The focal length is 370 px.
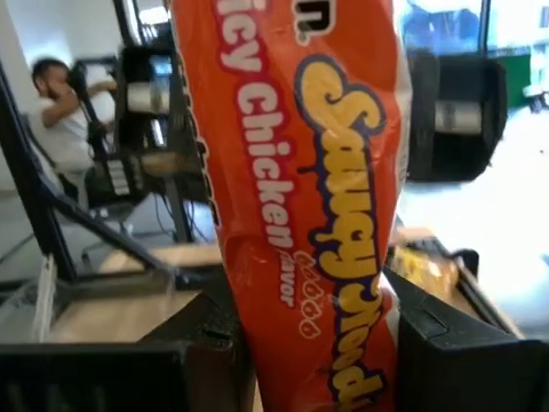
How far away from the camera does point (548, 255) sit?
2.113 meters

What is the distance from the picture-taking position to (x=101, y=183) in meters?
2.052

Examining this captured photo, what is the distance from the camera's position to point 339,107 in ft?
0.153

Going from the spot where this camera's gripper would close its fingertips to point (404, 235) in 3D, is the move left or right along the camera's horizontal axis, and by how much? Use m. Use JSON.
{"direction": "right", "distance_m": 0.275}

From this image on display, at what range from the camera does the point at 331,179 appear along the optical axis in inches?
1.94

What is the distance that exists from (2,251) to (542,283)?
3663mm

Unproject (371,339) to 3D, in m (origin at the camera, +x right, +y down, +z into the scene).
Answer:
(0.016, 0.022, 0.060)

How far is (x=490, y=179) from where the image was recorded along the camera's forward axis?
3285 mm

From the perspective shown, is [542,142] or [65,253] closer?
[65,253]

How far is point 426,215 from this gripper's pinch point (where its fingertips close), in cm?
287.8

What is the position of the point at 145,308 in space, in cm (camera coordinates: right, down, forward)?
(-24.3, 19.3, 70.2)

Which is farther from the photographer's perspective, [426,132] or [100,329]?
[100,329]

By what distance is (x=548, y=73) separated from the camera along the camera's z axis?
13.220 feet

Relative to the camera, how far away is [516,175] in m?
3.282

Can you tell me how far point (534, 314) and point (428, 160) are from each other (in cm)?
200.3

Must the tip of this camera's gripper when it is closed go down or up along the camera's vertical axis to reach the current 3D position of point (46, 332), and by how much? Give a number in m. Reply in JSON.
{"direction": "down", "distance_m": 0.208}

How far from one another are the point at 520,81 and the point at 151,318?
4795 mm

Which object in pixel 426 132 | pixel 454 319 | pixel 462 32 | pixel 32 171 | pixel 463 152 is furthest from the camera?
pixel 462 32

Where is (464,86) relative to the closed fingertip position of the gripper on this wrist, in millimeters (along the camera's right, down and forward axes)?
(80, -75, 65)

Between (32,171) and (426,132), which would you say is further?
(32,171)

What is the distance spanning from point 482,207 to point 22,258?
11.425ft

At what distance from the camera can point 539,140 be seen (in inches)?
157.70

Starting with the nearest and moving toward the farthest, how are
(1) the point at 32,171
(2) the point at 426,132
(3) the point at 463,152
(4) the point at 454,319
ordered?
(4) the point at 454,319
(2) the point at 426,132
(3) the point at 463,152
(1) the point at 32,171

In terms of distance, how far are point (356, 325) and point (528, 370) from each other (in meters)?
0.023

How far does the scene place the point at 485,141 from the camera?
0.173 meters

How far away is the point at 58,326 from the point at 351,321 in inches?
30.18

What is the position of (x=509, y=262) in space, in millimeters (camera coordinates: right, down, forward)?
(1341, 322, 2100)
